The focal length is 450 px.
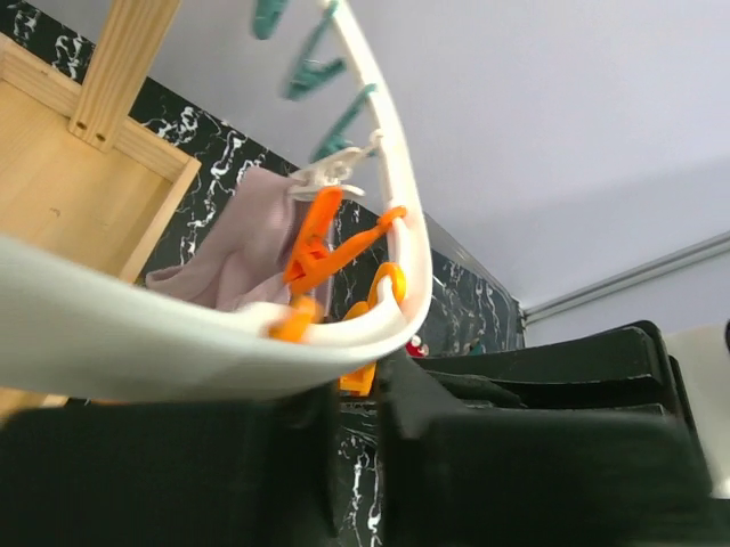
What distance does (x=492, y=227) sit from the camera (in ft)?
2.859

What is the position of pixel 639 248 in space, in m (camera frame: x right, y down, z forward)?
(0.557, -0.059, 0.901)

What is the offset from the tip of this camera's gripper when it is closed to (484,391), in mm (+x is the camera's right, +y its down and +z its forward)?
(46, 24, 18)

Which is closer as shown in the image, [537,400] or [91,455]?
[91,455]

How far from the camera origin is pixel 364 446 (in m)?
0.627

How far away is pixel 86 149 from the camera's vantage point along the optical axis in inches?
20.72

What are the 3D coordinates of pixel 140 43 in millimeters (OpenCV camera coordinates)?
(-216, -223, 420)

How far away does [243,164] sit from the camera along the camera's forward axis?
69.0cm

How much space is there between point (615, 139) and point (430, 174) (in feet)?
0.947

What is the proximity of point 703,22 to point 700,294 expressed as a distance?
0.532m

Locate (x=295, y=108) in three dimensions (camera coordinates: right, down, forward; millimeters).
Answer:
(-107, -255, 668)

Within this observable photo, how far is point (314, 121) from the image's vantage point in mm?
686

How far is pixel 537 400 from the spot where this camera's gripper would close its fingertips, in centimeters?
7.4

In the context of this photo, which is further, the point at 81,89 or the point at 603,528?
the point at 81,89

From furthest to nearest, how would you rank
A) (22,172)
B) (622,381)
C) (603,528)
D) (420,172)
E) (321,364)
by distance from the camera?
1. (420,172)
2. (22,172)
3. (622,381)
4. (321,364)
5. (603,528)

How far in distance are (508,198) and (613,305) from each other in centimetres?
40.1

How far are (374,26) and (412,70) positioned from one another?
0.078 metres

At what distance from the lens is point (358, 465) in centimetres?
60.7

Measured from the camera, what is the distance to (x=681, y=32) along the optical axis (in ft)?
1.771

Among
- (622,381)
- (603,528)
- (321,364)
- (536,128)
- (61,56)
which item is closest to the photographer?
(603,528)

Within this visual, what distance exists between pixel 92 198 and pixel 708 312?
103.0 cm

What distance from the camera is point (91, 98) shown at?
47.7 cm

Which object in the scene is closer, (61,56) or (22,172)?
(22,172)

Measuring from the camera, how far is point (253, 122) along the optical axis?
69.6cm

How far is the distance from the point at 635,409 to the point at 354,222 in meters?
0.687

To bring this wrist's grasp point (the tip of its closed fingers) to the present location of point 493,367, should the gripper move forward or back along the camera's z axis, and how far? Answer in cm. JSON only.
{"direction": "forward", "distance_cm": 2.1}

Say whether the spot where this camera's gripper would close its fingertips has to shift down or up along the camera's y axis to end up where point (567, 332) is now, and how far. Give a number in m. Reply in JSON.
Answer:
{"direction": "down", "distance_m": 0.110}
